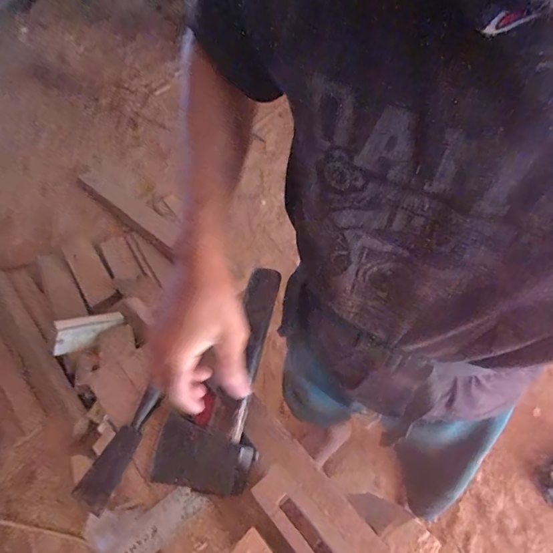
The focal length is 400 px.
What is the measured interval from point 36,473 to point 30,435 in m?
0.11

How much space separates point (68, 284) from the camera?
150.2 centimetres

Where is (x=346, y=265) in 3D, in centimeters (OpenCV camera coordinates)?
(5.3, -0.8, 30.6)

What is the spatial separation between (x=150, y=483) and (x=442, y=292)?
376mm

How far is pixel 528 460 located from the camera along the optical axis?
1141 millimetres

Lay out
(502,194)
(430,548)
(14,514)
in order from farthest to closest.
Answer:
(14,514)
(430,548)
(502,194)

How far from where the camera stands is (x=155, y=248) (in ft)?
5.17

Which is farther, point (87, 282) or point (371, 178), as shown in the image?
point (87, 282)

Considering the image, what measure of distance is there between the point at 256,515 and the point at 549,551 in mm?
1012

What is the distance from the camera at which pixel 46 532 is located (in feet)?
3.32

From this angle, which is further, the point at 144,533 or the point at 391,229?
the point at 144,533

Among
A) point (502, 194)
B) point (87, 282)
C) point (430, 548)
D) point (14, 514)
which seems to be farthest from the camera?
point (87, 282)

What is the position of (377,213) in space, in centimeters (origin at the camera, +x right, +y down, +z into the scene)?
(6.4, -4.0, 25.4)

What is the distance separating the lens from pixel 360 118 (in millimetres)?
215

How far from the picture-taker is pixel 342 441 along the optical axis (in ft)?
3.67

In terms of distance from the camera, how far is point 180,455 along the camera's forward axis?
450 millimetres

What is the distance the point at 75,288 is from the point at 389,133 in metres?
1.53

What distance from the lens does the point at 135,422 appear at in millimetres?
479

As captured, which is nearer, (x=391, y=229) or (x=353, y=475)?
(x=391, y=229)

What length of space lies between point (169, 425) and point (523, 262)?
0.40 metres

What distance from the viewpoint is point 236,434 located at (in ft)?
1.44

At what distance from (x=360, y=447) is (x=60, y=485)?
0.82 metres

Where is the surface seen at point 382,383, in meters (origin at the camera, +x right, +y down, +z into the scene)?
(0.107, 0.108, 0.404)
